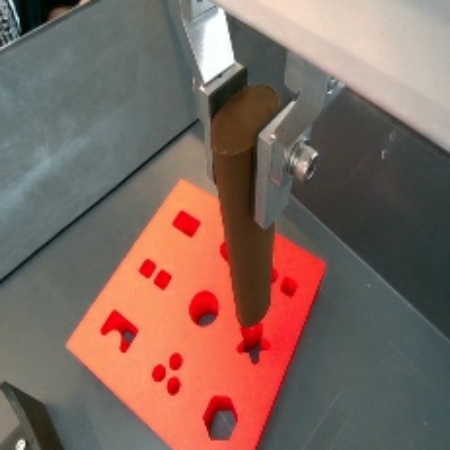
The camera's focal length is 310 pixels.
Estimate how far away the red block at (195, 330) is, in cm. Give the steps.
Real size ≈ 22.7 cm
Endpoints: (111, 279), (280, 383)
Apparent size = √((280 - 111)² + (383 - 279)²) = 198 px
Depth = focal length · real size / apparent size = 310 · 22.7 / 198 = 35.5 cm
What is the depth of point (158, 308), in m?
0.366
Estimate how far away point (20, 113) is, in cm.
45.2
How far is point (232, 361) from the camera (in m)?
0.336
